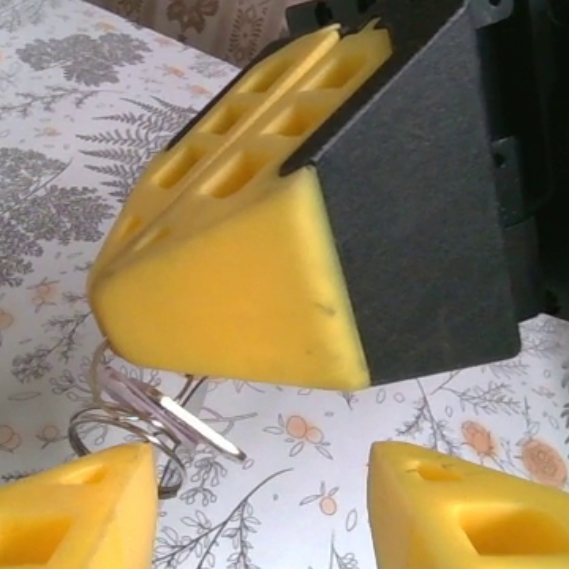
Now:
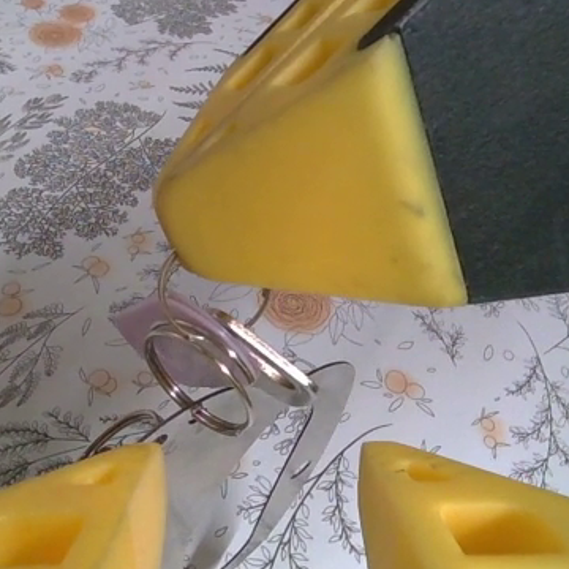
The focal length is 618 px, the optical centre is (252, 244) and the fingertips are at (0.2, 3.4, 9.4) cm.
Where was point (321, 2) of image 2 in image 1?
[239, 111]
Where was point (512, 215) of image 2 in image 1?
[406, 310]
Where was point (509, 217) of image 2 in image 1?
[403, 312]
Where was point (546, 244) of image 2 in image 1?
[433, 332]
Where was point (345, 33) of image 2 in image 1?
[265, 151]
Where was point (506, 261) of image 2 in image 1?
[402, 348]
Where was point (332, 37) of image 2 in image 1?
[253, 151]
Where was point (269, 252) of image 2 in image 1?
[198, 344]
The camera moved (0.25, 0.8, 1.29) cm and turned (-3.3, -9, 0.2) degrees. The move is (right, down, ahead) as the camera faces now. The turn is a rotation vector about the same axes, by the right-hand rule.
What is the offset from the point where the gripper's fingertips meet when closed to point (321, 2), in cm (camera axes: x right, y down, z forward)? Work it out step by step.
Same point in image 1: (239, 111)
Lens distortion: small
Without the rotation = (239, 111) rotated by (3.3, 9, -0.2) degrees = (337, 72)
Shift in y = 72 − 2 = 70 px
Pixels from centre = 72 − 244 = -172 px
Depth = (focal length × move down − pixels from centre × move ahead) ÷ shift = (618 × 0.8 − (-172) × 1.29) ÷ 70 = (494.4 − (-221.88)) ÷ 70 = 716.28 ÷ 70 = 10.2 cm
Right of the camera = (x − centre x) × depth ÷ focal length = (321 − 252) × 10.2 ÷ 618 = 1.1 cm
Down from the camera = (y − centre y) × depth ÷ focal length = (2 − 244) × 10.2 ÷ 618 = -4.0 cm
From the fingertips = (right, down, depth) − fingertips = (1.1, -4.0, 10.2) − (0.2, 3.4, 9.4) = (0.9, -7.4, 0.8) cm
Between the fingers? no
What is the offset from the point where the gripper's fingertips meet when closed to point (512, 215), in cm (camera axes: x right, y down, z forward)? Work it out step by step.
Same point in image 1: (406, 310)
Lens distortion: small
Without the rotation = (406, 310) rotated by (3.3, 9, -0.2) degrees = (513, 276)
Shift in y = 276 − 215 = 61 px
Pixels from centre = 276 − 244 = 32 px
Depth = (focal length × move down − pixels from centre × move ahead) ÷ shift = (618 × 0.8 − 32 × 1.29) ÷ 61 = (494.4 − 41.28) ÷ 61 = 453.12 ÷ 61 = 7.4 cm
Right of the camera = (x − centre x) × depth ÷ focal length = (512 − 252) × 7.4 ÷ 618 = 3.1 cm
Down from the camera = (y − centre y) × depth ÷ focal length = (215 − 244) × 7.4 ÷ 618 = -0.3 cm
From the fingertips = (right, down, depth) − fingertips = (3.1, -0.3, 7.4) − (0.2, 3.4, 9.4) = (2.9, -3.7, -2.0) cm
Between the fingers? no
